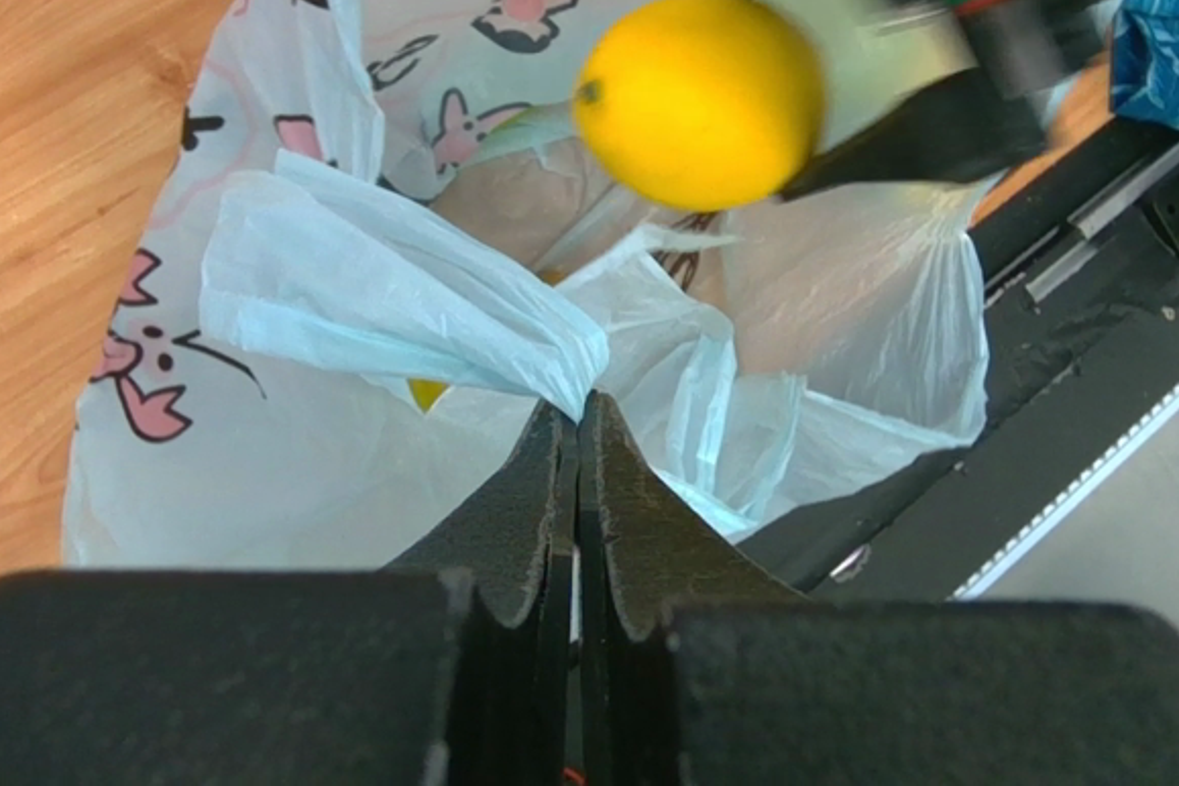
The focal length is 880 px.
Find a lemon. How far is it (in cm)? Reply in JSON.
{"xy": [701, 88], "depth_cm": 24.7}
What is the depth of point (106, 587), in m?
0.03
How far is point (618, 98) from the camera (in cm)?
25.0
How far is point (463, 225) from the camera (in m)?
0.43
